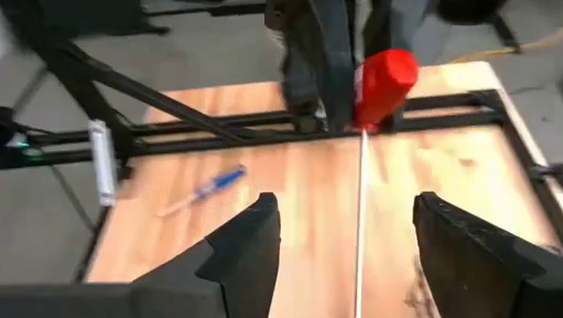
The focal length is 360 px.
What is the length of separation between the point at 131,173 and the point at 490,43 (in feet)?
6.894

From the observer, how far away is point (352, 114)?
0.486ft

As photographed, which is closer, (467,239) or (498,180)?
(467,239)

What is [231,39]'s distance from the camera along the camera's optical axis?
2354mm

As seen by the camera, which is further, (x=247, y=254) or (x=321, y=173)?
(x=321, y=173)

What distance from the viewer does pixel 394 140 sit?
656mm

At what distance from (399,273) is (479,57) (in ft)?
6.090

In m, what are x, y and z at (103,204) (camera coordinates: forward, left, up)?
(0.668, 0.315, -0.081)

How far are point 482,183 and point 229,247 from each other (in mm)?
608

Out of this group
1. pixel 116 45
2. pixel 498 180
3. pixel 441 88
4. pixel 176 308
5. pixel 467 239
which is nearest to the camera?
pixel 176 308

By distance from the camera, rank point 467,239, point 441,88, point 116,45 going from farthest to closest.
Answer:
point 116,45 → point 441,88 → point 467,239

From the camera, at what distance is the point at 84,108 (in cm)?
62.9

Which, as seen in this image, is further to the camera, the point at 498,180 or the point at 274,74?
the point at 274,74

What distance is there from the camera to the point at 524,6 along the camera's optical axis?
2153 millimetres

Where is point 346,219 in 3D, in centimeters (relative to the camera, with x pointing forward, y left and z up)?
(57.5, -10.7, -9.7)

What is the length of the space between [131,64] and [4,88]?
86.5cm

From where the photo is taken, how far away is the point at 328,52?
0.146 m

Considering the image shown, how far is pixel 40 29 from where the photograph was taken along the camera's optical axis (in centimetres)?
51.6

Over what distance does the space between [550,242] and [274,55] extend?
1.883 meters

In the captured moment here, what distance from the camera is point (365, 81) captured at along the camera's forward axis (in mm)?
133

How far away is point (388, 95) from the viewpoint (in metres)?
0.123

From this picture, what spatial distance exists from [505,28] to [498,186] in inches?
77.05

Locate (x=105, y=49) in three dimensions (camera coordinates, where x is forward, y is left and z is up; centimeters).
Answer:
(249.2, 118.4, 74.5)
